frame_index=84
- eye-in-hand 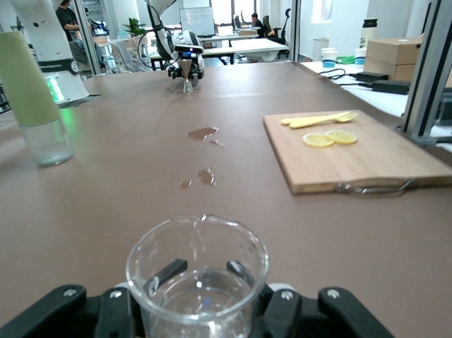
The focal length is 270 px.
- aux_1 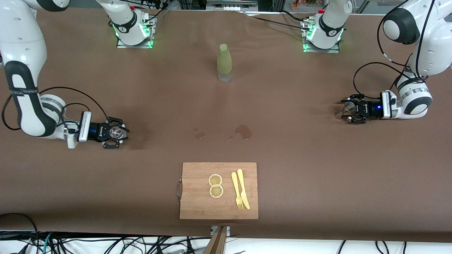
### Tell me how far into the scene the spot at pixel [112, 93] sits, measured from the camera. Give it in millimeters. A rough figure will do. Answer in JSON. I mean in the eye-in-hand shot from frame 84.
{"value_mm": 1118}

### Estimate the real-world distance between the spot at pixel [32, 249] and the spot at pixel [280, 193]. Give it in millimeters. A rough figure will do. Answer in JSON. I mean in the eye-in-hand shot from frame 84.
{"value_mm": 327}

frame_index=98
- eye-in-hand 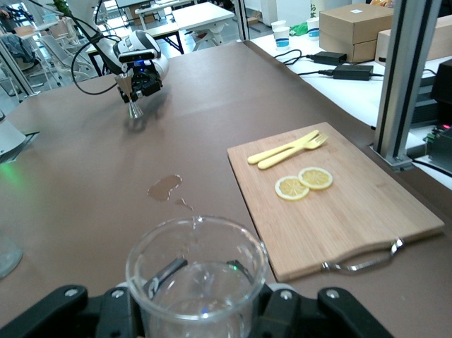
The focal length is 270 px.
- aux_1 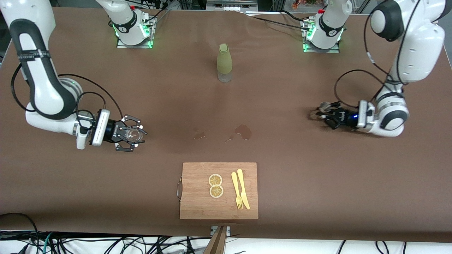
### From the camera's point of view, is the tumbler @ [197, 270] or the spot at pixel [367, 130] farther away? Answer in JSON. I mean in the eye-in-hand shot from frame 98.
{"value": "spot at pixel [367, 130]"}

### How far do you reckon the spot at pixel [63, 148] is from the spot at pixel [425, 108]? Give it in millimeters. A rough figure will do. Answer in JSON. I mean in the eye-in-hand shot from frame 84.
{"value_mm": 699}

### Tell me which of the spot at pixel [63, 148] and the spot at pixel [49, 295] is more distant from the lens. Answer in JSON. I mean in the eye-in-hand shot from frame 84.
{"value": "spot at pixel [63, 148]"}

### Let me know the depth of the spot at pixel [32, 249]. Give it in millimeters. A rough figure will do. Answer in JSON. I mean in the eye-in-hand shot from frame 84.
{"value_mm": 325}

